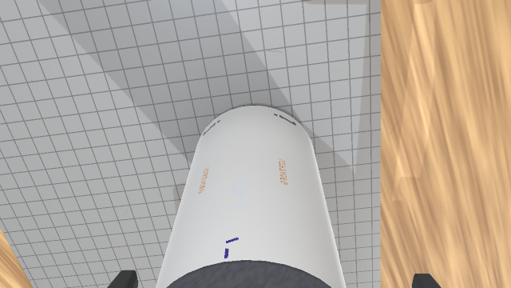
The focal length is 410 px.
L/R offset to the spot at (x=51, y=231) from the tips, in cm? 14.0 centimetres left, more or less.
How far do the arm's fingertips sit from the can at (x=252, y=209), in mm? That's about 31 millimetres.
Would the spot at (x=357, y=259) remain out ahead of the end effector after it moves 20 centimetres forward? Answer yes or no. no
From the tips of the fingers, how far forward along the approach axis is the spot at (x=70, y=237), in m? About 0.090 metres.
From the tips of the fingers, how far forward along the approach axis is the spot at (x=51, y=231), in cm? 9.0 centimetres forward.
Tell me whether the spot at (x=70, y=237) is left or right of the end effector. Looks like left.
